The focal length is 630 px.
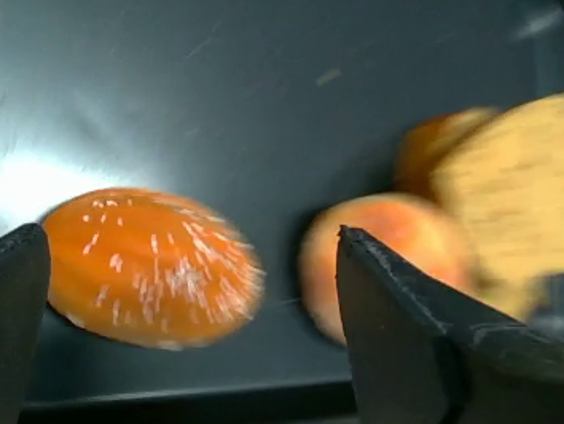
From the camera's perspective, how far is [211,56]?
0.875 feet

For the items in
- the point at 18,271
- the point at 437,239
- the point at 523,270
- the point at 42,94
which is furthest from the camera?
the point at 523,270

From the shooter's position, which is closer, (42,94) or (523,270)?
(42,94)

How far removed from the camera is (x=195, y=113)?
261 millimetres

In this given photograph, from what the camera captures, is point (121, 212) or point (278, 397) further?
point (278, 397)

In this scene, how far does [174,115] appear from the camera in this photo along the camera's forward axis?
25.6cm

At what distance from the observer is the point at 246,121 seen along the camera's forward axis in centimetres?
27.3

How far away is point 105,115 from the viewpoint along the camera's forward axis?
0.795ft

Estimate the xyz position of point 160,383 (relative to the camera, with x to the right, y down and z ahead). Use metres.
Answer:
(-0.049, 0.067, 0.248)

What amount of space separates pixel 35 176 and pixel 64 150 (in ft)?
0.048

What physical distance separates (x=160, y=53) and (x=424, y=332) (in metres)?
0.198

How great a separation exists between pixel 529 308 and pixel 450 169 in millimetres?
120

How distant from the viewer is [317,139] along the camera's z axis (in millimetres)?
290

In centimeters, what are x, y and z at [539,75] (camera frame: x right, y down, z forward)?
(14.3, -7.7, 36.1)

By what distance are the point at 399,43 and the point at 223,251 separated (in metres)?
0.160

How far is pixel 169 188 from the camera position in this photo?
25.4 cm

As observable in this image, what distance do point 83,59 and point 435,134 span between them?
16.2 centimetres

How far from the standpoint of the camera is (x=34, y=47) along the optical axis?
0.753 ft

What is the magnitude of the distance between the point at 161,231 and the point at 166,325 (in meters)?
0.033

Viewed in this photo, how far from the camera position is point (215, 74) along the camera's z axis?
0.876 ft

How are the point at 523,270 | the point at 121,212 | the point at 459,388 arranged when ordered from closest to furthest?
the point at 459,388 < the point at 121,212 < the point at 523,270

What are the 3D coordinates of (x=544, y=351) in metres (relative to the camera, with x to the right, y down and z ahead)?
(0.031, 0.016, 0.079)
